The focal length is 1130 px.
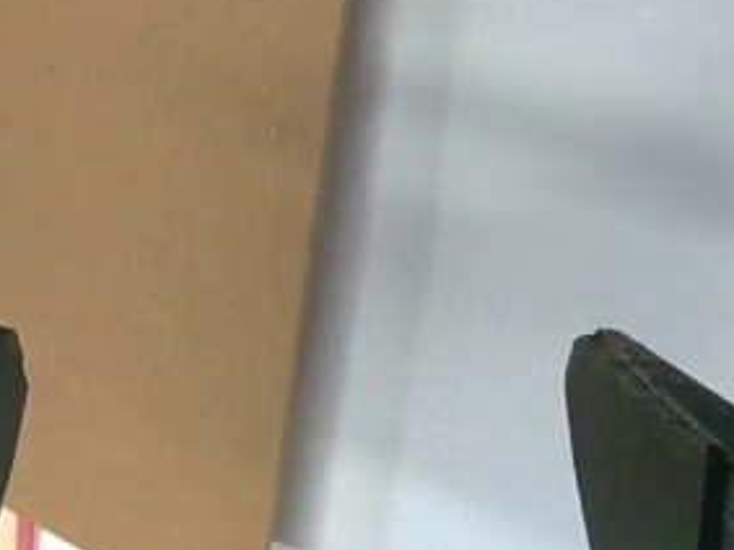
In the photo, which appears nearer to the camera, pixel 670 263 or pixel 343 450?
pixel 670 263

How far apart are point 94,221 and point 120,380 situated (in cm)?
3.9

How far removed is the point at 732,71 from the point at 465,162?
0.059m

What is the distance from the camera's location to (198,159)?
25.3 centimetres

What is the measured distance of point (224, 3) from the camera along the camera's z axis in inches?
9.53

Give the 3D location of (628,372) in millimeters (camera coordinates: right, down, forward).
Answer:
(28, 10, 124)

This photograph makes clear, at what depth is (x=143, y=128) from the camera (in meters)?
0.261

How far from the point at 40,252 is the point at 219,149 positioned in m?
0.065

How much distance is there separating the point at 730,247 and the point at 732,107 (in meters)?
0.028

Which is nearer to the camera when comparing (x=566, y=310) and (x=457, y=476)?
(x=566, y=310)

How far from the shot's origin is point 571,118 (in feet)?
0.759

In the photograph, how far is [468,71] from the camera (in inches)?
9.40

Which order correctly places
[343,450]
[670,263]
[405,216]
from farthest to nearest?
[343,450], [405,216], [670,263]

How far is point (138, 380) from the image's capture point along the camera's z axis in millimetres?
271

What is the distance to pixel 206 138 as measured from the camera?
9.89 inches

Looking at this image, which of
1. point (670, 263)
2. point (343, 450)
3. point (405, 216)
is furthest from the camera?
point (343, 450)

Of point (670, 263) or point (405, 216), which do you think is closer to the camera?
point (670, 263)

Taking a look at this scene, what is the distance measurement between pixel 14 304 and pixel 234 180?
8.1cm

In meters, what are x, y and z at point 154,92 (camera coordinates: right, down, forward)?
(-0.049, -0.042, 0.257)

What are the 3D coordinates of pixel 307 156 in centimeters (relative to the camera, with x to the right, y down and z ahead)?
(-1.3, -2.5, 23.8)

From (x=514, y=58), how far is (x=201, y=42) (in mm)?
70

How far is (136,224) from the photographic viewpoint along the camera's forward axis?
26.6 cm

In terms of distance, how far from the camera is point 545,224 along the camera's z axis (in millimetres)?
240
